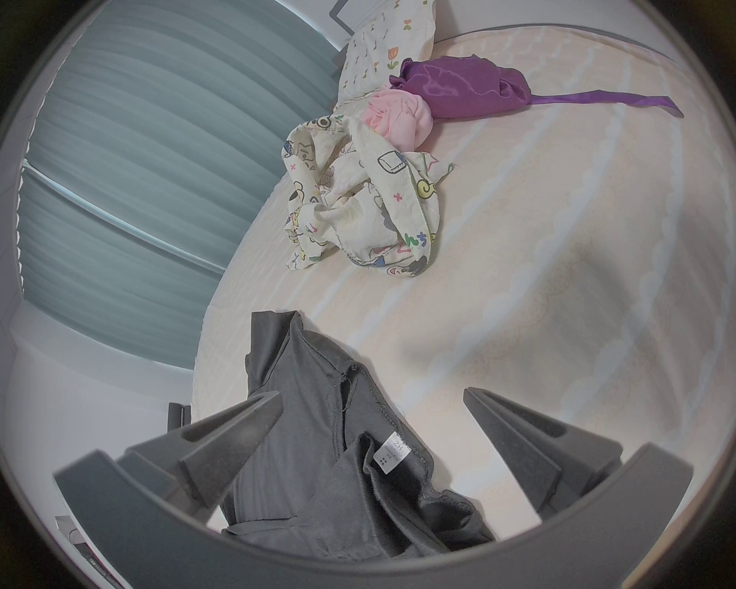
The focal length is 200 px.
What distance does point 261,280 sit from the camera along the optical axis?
47.5cm

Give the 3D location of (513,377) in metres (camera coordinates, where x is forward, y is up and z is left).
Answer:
(0.103, -0.052, -0.092)

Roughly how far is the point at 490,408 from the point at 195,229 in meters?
1.755

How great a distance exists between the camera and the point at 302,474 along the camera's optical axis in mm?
173

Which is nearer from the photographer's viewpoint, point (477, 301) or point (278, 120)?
point (477, 301)

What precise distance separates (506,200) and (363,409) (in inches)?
8.75

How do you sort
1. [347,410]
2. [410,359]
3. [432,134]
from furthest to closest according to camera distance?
[432,134] > [347,410] > [410,359]

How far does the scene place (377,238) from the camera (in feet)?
0.560

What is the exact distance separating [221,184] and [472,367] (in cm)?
161.0

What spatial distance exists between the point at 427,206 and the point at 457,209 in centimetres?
3.1

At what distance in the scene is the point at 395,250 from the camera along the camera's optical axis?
0.618 ft

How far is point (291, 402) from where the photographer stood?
22.5cm

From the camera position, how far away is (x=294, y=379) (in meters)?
0.232

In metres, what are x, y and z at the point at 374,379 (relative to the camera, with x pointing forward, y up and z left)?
(0.169, -0.076, -0.006)

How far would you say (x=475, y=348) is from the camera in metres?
0.126

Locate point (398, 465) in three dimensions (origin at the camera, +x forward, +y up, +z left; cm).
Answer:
(12.3, -13.0, -2.4)

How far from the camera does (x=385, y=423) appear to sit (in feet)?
0.478

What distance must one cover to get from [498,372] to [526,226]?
0.365ft

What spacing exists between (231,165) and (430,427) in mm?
1597

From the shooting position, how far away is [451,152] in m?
0.201

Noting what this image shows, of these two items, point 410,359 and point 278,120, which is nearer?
point 410,359

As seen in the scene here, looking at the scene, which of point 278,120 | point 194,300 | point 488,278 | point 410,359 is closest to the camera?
point 488,278

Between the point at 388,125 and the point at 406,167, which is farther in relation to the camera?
the point at 388,125
